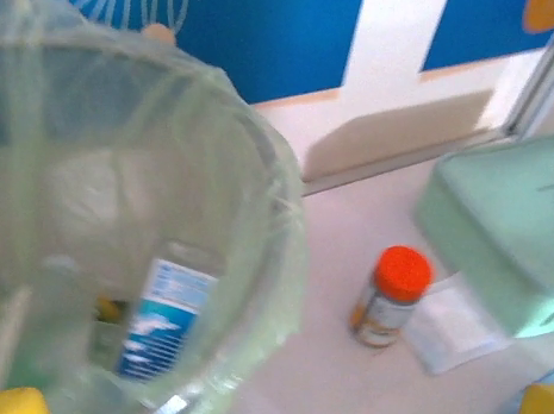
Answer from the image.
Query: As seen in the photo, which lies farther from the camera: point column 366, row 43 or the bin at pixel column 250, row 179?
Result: Point column 366, row 43.
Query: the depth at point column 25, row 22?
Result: About 28.2 centimetres.
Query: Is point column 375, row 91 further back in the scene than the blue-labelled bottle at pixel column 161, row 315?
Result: Yes.
